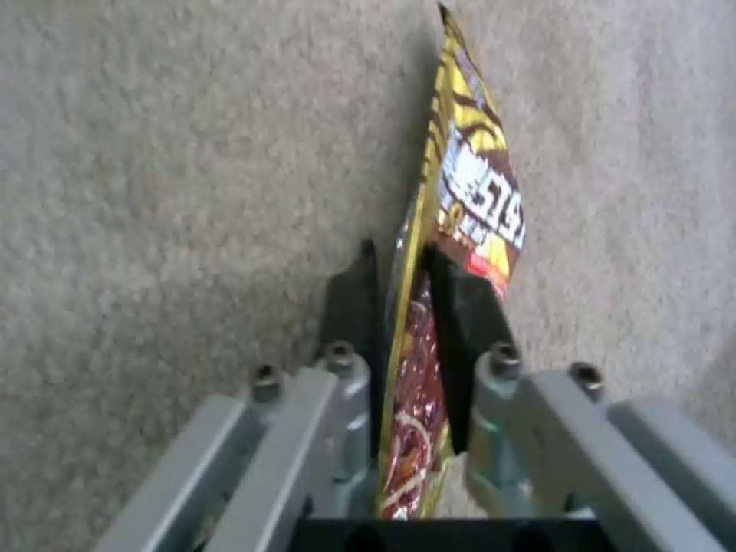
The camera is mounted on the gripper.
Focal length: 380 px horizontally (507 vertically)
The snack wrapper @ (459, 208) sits 13 cm from the camera.
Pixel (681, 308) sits 25 cm from the camera.
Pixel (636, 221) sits 22 cm from the camera.
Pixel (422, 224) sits 12 cm from the camera.
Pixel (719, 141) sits 28 cm from the camera.
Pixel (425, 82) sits 15 cm from the camera.
